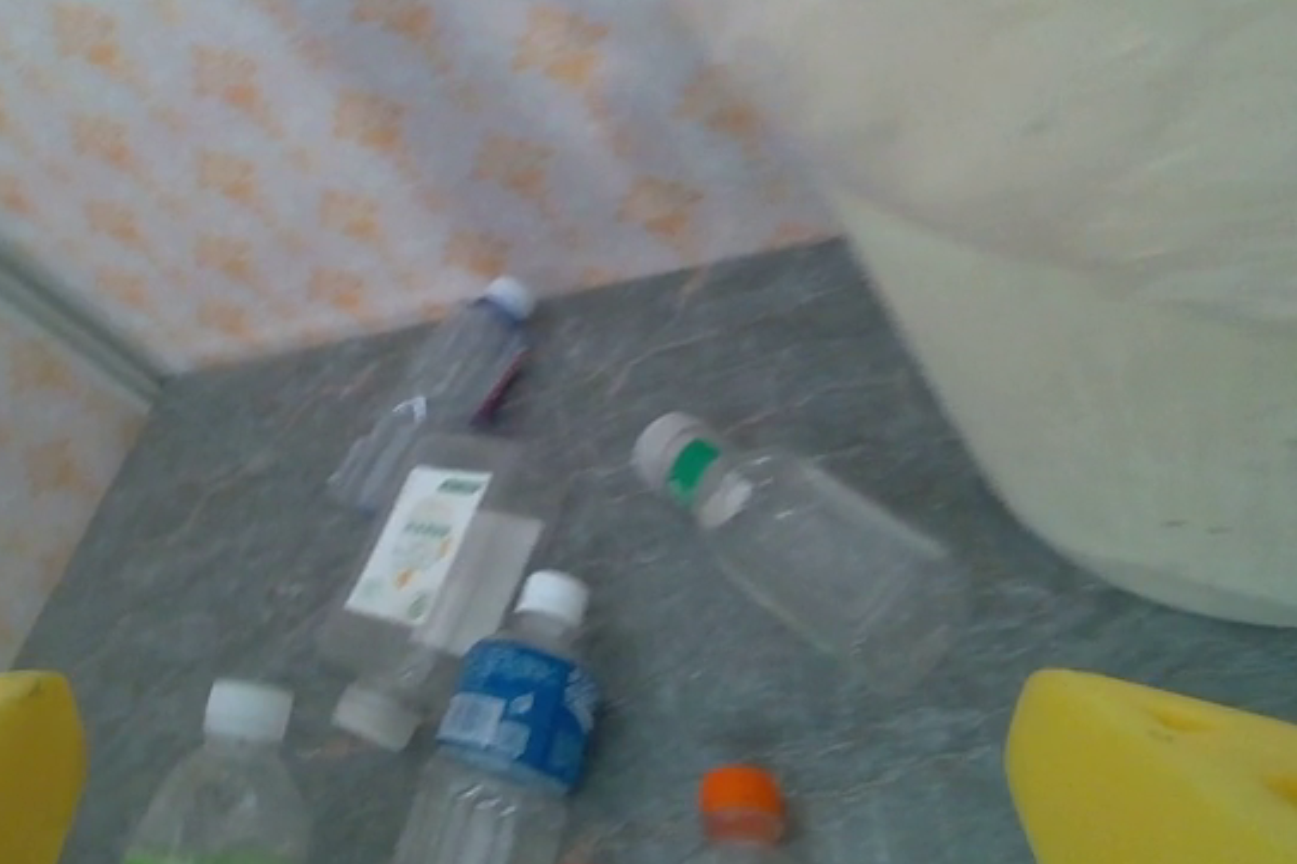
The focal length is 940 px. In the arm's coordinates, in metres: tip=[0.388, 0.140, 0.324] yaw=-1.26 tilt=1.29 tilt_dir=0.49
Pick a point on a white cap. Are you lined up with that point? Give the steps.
White cap: at (252, 712)
Going straight down, the gripper lands: below the image
Error right in the image ≈ -0.231 m
Error up in the image ≈ 0.116 m
Image right, in the arm's axes = (cos(yaw), sin(yaw)) = (cos(-1.26), sin(-1.26)) = (0.306, -0.952)
Image up, in the arm's axes = (-sin(yaw), cos(yaw)) = (0.952, 0.306)
Move = error right × image right + error up × image up = -0.231 × (0.306, -0.952) + 0.116 × (0.952, 0.306) = (0.040, 0.255) m
New position = tip + move = (0.388, 0.140) + (0.040, 0.255) = (0.428, 0.395) m
Length of the move = √(0.040² + 0.255²) = 0.258 m
Lined up (within 0.02 m)? 0.258 ≥ 0.02, so no
